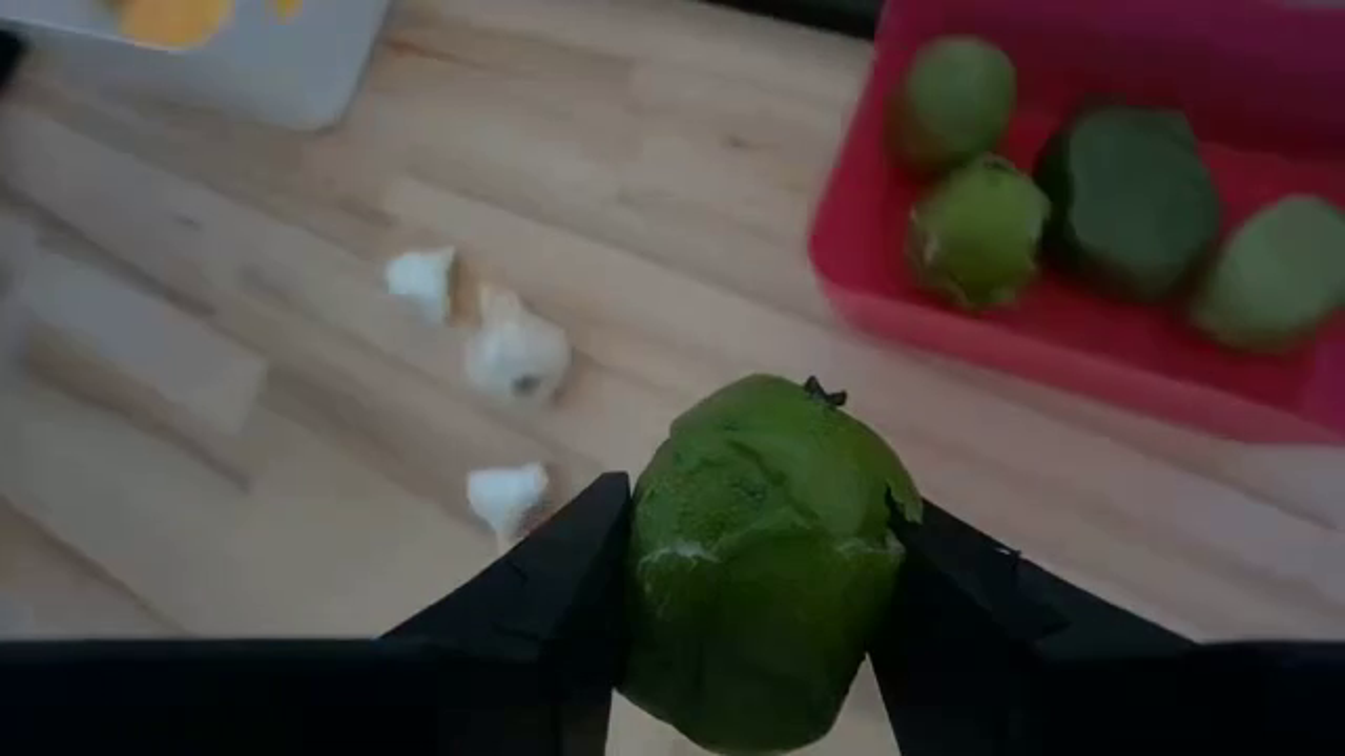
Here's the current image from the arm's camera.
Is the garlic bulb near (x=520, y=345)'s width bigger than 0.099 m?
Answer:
no
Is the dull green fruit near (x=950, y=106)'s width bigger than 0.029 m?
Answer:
yes
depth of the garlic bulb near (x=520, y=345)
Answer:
roughly 0.276 m
